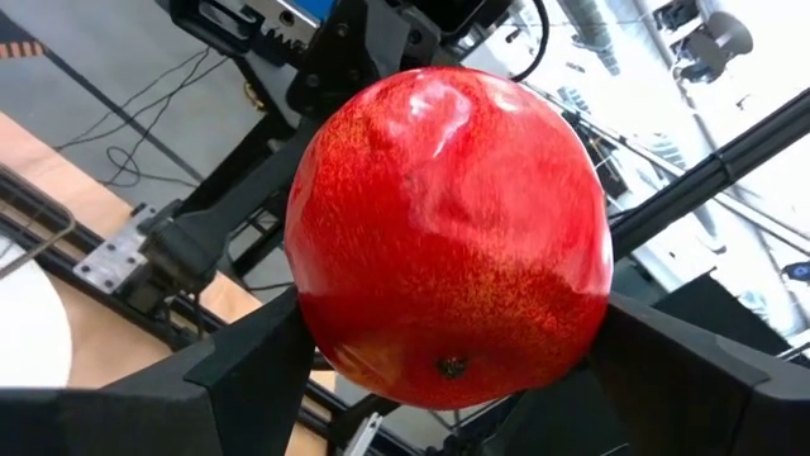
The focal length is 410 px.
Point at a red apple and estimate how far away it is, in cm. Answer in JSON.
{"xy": [448, 238], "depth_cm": 7.2}
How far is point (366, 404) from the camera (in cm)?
64.6
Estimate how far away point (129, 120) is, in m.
2.088
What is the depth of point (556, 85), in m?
4.389
